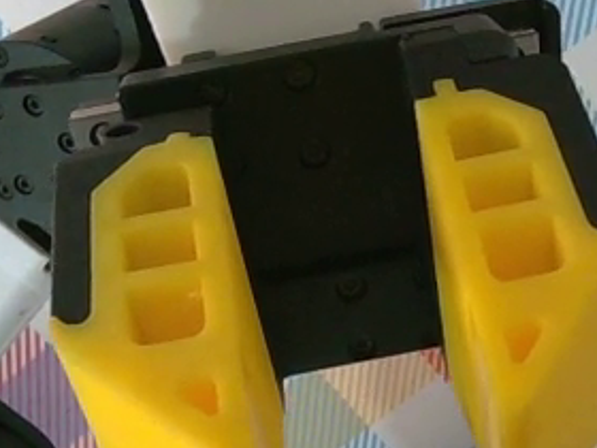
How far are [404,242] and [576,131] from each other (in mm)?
52

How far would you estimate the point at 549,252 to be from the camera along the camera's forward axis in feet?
0.379

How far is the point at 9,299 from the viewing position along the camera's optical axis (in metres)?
0.287

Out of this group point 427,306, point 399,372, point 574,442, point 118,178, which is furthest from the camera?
point 399,372

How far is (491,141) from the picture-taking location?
0.133 meters

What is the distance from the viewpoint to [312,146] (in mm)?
160

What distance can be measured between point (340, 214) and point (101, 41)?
0.432 feet

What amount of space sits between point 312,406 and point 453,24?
685 millimetres

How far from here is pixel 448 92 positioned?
13.7 cm

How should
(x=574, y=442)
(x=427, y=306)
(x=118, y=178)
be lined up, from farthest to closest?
1. (x=427, y=306)
2. (x=118, y=178)
3. (x=574, y=442)

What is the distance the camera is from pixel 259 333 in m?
0.140

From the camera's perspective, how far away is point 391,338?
0.177m

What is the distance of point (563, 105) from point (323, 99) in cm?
4.5

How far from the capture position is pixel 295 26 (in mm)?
163

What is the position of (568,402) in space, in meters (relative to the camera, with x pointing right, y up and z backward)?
(0.035, -0.023, -0.104)

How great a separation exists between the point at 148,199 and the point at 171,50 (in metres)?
0.040

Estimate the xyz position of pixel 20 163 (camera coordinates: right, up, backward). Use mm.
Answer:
(-81, 17, -257)

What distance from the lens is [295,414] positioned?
809 millimetres

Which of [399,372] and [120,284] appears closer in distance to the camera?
[120,284]

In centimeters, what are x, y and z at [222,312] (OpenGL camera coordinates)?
(-1.0, -1.2, -11.4)

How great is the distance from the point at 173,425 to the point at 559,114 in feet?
0.245

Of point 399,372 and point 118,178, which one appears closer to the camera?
point 118,178
